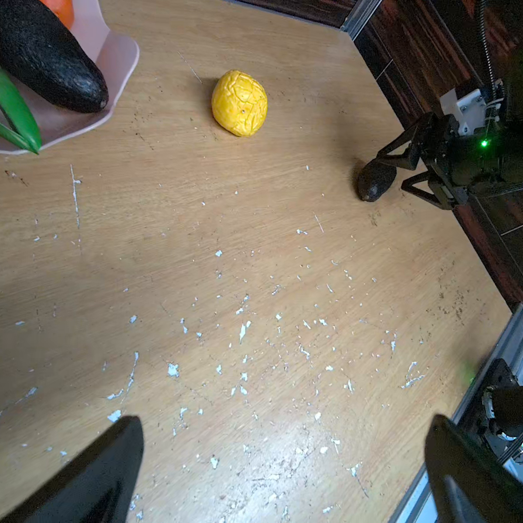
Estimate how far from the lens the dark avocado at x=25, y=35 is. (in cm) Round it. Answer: 19
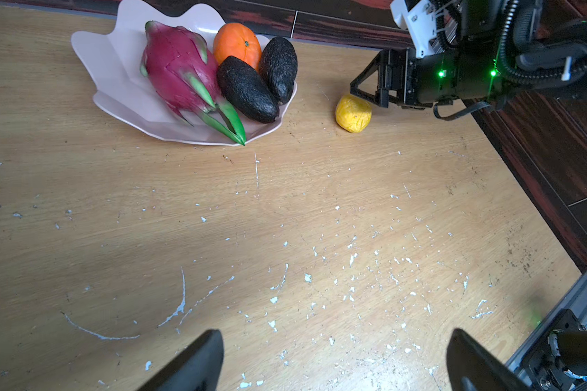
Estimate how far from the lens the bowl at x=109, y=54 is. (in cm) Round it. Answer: 28
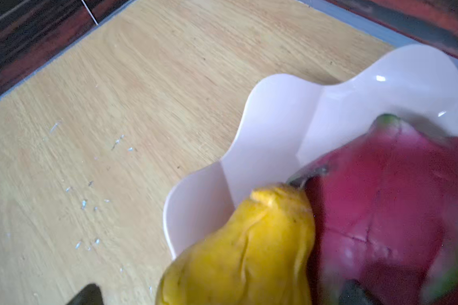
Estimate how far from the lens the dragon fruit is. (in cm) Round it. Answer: 10
